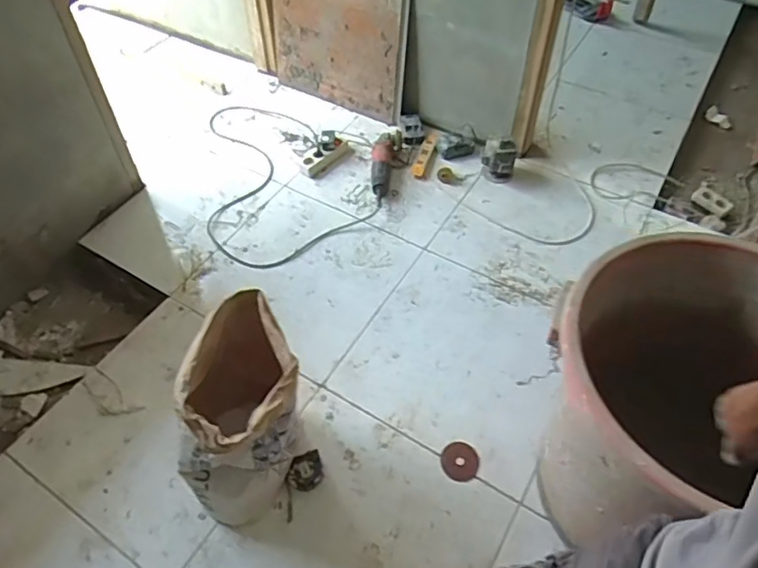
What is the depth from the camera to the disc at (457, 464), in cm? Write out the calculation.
Edges: (459, 441), (459, 482)
Actual size across the view ~ 8.8 cm
Apparent size = 482 - 441 = 41 px
Focal length ~ 590 px
Distance from the camera = focal length * actual size / apparent size = 590 * 8.8 / 41 = 126.6 cm
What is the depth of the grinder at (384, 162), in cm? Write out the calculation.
Edges: (398, 130), (377, 203)
Actual size across the view ~ 23.7 cm
Apparent size = sqrt((398 - 377)**2 + (203 - 130)**2) = 76 px
Distance from the camera = focal length * actual size / apparent size = 590 * 23.7 / 76 = 184.0 cm
